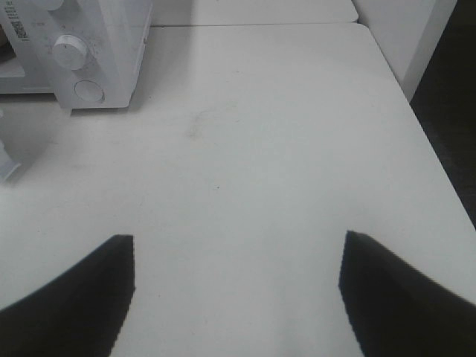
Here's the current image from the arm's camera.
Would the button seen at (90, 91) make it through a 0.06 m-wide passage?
Yes
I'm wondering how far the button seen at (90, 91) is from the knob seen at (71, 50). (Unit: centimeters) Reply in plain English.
From the knob seen at (71, 50) to the button seen at (90, 91) it is 7.1 cm.
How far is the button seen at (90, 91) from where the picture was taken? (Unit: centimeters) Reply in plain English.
In camera coordinates, the button seen at (90, 91) has a depth of 48.9 cm.
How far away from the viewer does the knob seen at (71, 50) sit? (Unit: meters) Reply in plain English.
The distance between the lens and the knob seen at (71, 50) is 0.426 m.
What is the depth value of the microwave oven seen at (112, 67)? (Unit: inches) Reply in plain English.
The microwave oven seen at (112, 67) lies at roughly 18.3 in from the camera.
